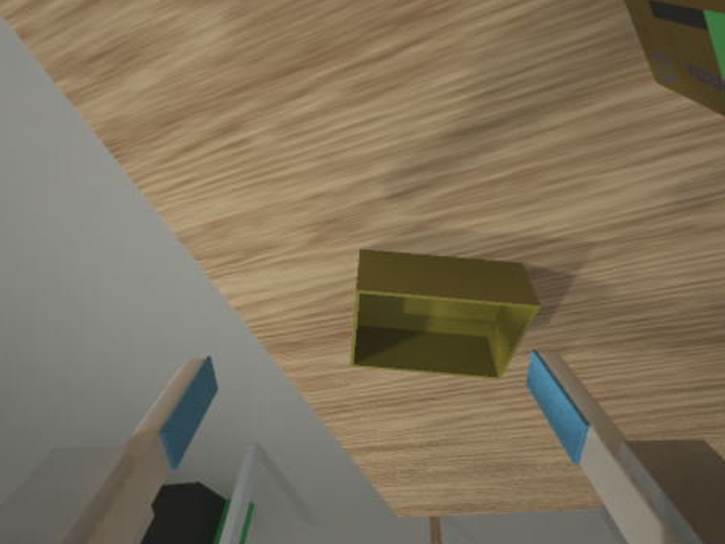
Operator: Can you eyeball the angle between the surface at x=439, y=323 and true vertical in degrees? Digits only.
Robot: 89
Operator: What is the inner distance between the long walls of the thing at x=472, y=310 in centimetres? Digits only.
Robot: 4.6
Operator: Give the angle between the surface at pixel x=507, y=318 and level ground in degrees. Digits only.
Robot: 90
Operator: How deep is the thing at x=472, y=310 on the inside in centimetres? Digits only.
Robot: 2.4
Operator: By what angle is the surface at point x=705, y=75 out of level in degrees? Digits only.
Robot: 90
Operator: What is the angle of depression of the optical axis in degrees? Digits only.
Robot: 49
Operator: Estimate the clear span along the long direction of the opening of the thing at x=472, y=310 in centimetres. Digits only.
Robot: 6.7
